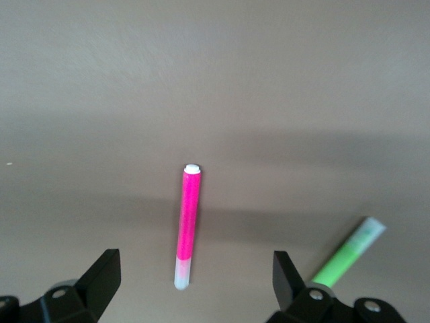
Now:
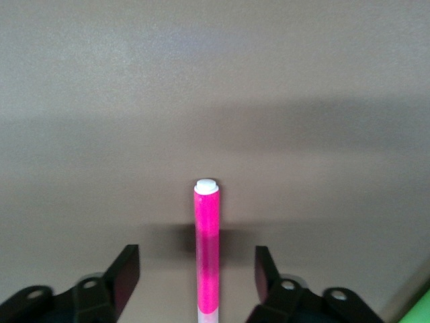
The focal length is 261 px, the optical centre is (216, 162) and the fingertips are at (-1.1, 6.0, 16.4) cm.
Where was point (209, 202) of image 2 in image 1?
[192, 180]
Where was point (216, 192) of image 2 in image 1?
[198, 173]
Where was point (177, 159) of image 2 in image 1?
[175, 149]
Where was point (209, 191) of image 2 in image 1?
[194, 172]
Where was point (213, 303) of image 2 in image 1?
[188, 253]
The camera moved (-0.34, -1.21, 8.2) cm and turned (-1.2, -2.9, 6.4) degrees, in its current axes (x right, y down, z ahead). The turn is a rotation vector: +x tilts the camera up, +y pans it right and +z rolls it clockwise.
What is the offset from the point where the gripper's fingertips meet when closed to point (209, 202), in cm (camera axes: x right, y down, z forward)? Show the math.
Same point in image 1: (192, 180)
Lens distortion: small
Without the rotation = (192, 180) rotated by (1.2, 2.9, -6.4) degrees = (207, 176)
Shift in y = 176 - 202 = -26 px
Pixels from centre = 176 - 162 = 14 px
Depth = (focal length * move down - pixels from centre * move ahead) / shift = (261 * (-1.21) - 14 * 8.2) / (-26) = (-315.81 - 114.8) / (-26) = -430.61 / (-26) = 16.6 cm
Right of the camera = (x - centre x) * depth / focal length = (209 - 216) * 16.6 / 261 = -0.4 cm
Down from the camera = (y - centre y) * depth / focal length = (202 - 162) * 16.6 / 261 = 2.5 cm
From the fingertips = (right, down, depth) - fingertips = (-0.4, 2.5, 16.6) - (-1.1, 6.0, 16.4) = (0.7, -3.5, 0.2) cm
Is that point where the fingertips would close? no
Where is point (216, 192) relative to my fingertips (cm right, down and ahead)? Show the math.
Same point in image 1: (198, 173)
Lens distortion: small
Without the rotation = (198, 173) rotated by (1.2, 2.9, -6.4) degrees = (212, 169)
Shift in y = 169 - 192 = -23 px
Pixels from centre = 169 - 162 = 7 px
Depth = (focal length * move down - pixels from centre * move ahead) / shift = (261 * (-1.21) - 7 * 8.2) / (-23) = (-315.81 - 57.4) / (-23) = -373.21 / (-23) = 16.2 cm
Right of the camera = (x - centre x) * depth / focal length = (216 - 216) * 16.2 / 261 = 0.0 cm
Down from the camera = (y - centre y) * depth / focal length = (192 - 162) * 16.2 / 261 = 1.9 cm
From the fingertips = (right, down, depth) - fingertips = (0.0, 1.9, 16.2) - (-1.1, 6.0, 16.4) = (1.1, -4.1, -0.2) cm
Is that point where the fingertips would close? no
